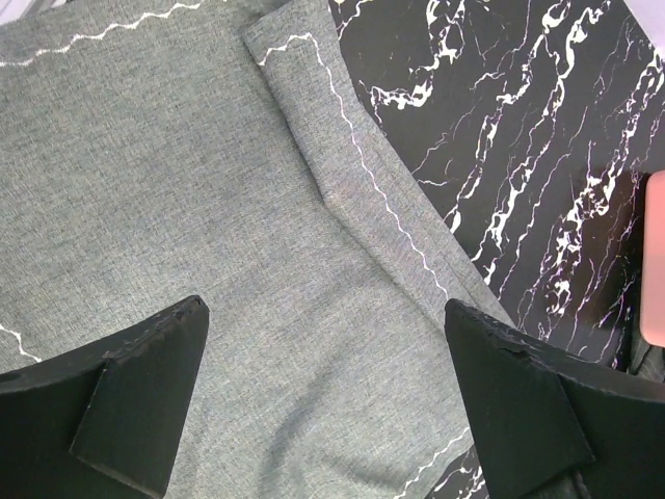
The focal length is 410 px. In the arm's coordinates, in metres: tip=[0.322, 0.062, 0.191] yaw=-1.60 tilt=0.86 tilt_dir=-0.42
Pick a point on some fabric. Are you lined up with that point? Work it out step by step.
Fabric: pixel (179, 161)
Spot straight below the gripper: (235, 259)
Error right in the image ~ -0.040 m
Error up in the image ~ 0.071 m
Image right, in the arm's axes = (cos(yaw), sin(yaw)) = (cos(-1.60), sin(-1.60)) = (-0.029, -1.000)
Image up, in the arm's axes = (-sin(yaw), cos(yaw)) = (1.000, -0.029)
Move = error right * image right + error up * image up = -0.040 * (-0.029, -1.000) + 0.071 * (1.000, -0.029) = (0.072, 0.038) m
Target = tip + move = (0.322, 0.062) + (0.072, 0.038) = (0.394, 0.100) m
Distance to move = sqrt(0.072**2 + 0.038**2) = 0.081 m
Lined up (within 0.02 m)? 0.081 >= 0.02, so no
